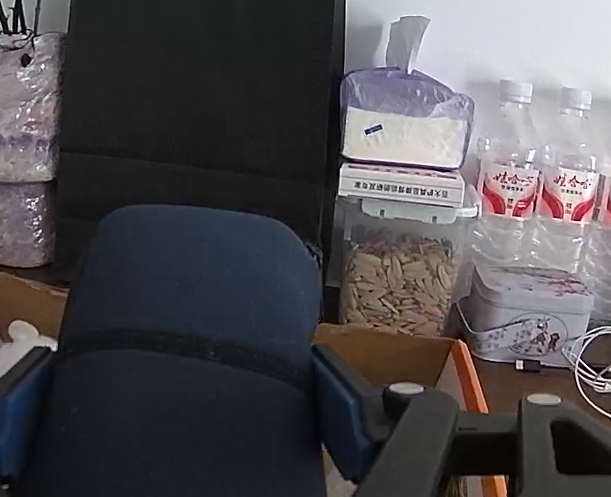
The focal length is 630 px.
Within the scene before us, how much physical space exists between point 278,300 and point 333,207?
42.1 centimetres

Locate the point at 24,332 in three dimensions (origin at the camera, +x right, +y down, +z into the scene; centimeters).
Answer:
(-15.1, 4.7, 31.8)

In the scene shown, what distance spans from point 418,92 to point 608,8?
0.259 meters

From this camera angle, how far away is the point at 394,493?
0.230 feet

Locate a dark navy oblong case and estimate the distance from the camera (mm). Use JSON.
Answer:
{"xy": [190, 336], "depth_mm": 123}

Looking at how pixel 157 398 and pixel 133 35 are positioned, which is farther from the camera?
pixel 133 35

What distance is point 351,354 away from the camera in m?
0.392

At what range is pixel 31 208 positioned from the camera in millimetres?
598

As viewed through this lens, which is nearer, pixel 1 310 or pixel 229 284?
pixel 229 284

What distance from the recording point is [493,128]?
584 millimetres

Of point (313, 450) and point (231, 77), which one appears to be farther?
point (231, 77)

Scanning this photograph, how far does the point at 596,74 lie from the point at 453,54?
151 mm

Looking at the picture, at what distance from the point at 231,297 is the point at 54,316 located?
0.315 meters

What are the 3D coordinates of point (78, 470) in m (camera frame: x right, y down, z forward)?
(-0.038, 0.040, 0.102)

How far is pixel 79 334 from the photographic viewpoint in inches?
4.91

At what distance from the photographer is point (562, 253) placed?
576mm

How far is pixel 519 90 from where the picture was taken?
558mm

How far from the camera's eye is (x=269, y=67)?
1.673ft
